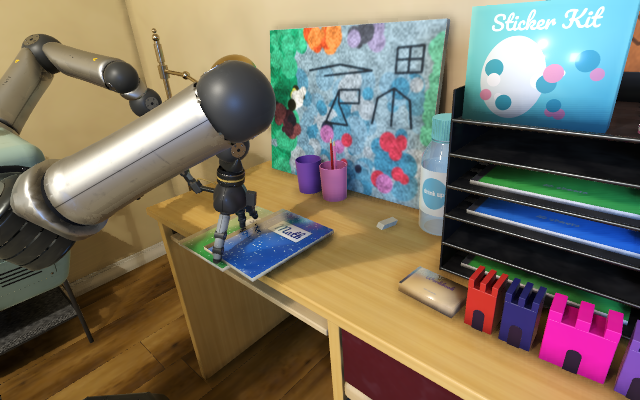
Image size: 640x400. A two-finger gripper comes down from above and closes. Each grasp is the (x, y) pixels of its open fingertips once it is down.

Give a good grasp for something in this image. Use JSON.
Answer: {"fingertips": [[381, 218], [398, 229]]}

